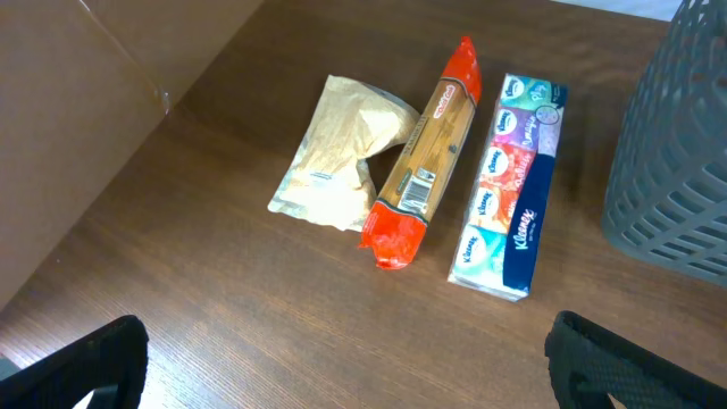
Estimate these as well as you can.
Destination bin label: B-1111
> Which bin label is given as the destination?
Bin B-1111
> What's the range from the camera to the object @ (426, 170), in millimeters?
428
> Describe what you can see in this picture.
A few packaged items lie in a row on a dark brown wooden surface, including a crumpled pale packet, a long red and brown wrapped item and a colorful Kleenex pack. A gray slotted plastic basket stands on the right, and a brown panel fills the upper left. Two black gripper fingers reach in from the bottom corners.
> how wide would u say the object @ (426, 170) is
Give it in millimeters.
65
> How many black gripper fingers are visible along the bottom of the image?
Two black gripper fingers are visible.
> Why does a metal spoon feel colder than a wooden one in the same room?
Metal conducts heat away from your hand faster than wood does.
